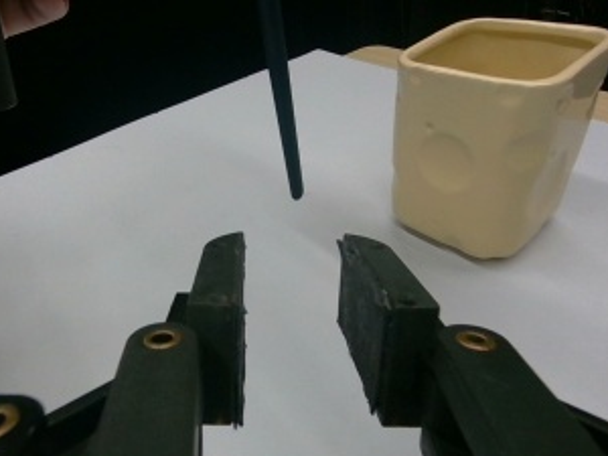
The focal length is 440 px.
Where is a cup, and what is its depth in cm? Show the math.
Pixel: (491, 207)
Endpoints: (395, 129), (581, 146)
Size in the image = √((581 - 395)² + (146 - 129)²) = 187 px
Actual size ≈ 9.4 cm
Depth = focal length · actual size / size in the image = 440 · 9.4 / 187 = 22.1 cm
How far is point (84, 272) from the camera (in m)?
0.308
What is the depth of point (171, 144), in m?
0.442
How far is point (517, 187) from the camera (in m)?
0.215
